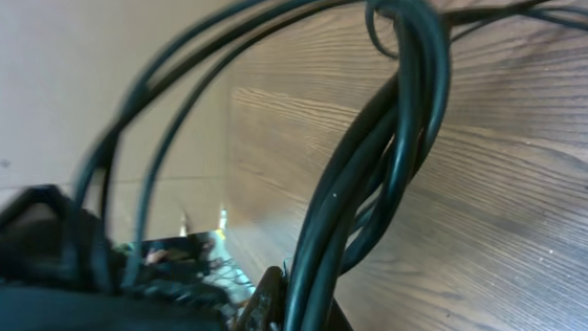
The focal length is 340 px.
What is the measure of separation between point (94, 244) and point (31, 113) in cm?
68.3

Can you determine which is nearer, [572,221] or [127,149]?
[572,221]

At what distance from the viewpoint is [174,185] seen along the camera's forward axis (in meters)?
0.83

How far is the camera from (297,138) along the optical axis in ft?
1.91

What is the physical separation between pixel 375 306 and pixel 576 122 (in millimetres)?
306

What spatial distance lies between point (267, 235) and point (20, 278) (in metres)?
0.58

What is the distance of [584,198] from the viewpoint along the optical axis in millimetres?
244

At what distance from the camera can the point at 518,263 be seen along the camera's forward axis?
0.938 feet

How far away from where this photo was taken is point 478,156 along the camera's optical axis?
311 millimetres

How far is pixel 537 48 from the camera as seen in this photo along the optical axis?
265 millimetres

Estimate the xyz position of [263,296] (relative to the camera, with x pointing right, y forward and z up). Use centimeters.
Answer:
(-0.7, 7.6, -2.9)

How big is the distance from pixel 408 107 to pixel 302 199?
19.56 inches

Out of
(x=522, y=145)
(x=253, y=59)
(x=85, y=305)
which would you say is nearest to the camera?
(x=85, y=305)

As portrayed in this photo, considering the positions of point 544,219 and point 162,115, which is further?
point 162,115

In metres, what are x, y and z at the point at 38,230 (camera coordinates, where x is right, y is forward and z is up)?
(-0.099, 0.132, -0.025)

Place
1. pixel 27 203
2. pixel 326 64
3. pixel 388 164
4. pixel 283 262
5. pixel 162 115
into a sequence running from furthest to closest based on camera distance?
1. pixel 162 115
2. pixel 283 262
3. pixel 326 64
4. pixel 27 203
5. pixel 388 164

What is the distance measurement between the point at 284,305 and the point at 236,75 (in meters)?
0.78

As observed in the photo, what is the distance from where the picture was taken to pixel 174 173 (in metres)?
0.82

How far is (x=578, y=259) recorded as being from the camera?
0.25m

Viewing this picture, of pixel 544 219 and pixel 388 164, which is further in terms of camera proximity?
pixel 544 219

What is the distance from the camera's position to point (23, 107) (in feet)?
2.10

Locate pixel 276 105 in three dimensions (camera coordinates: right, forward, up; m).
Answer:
(-0.033, 0.641, 0.114)

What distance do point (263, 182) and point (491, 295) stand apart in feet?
1.54
